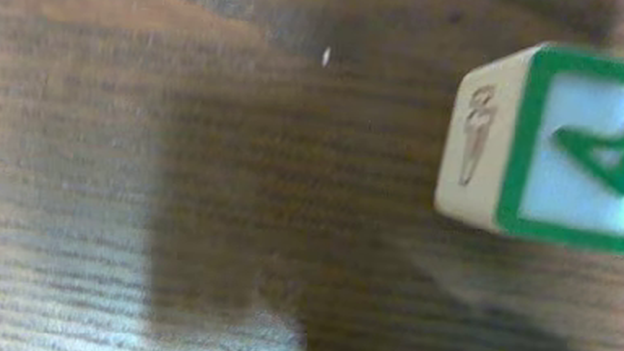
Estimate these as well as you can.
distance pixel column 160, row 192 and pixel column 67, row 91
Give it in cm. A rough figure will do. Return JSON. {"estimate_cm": 3}
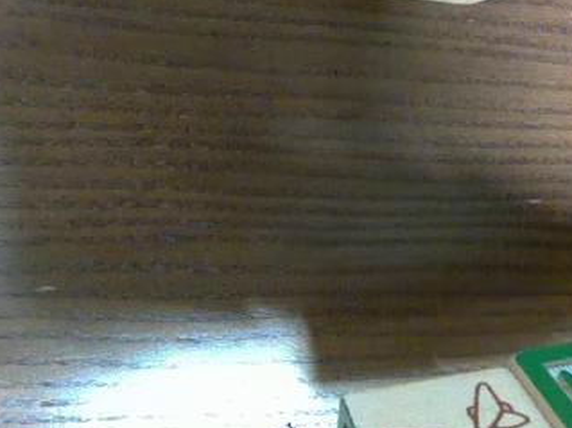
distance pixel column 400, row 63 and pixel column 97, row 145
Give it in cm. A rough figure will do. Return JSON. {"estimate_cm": 6}
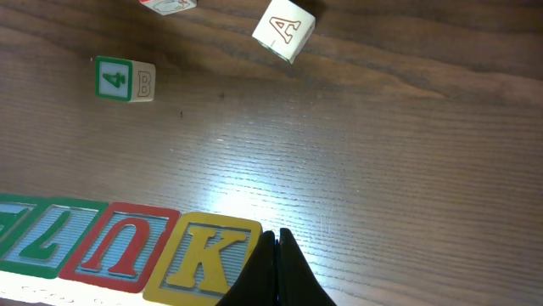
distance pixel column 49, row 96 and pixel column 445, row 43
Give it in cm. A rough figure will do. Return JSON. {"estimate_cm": 32}
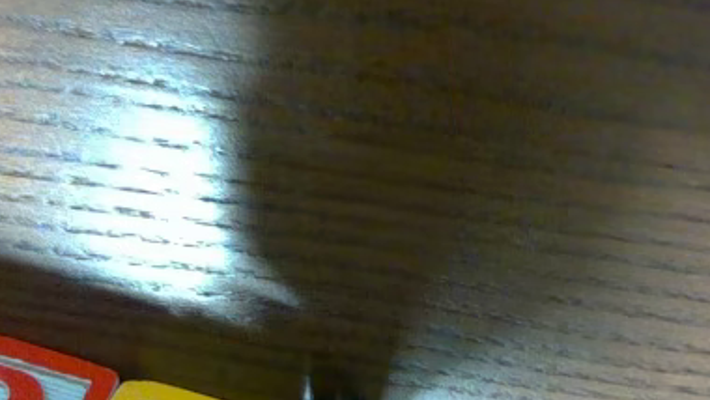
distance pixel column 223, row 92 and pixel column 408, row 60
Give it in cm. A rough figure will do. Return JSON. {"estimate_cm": 2}
